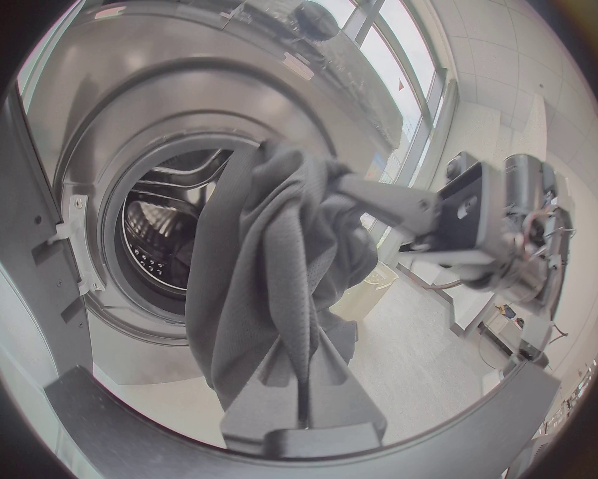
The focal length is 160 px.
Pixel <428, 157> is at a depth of 61.7 in.
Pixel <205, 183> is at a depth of 14.9 in.
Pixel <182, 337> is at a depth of 9.8 in.
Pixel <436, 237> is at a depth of 3.6 in.
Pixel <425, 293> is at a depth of 68.4 in.
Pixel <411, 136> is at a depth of 57.1 in.
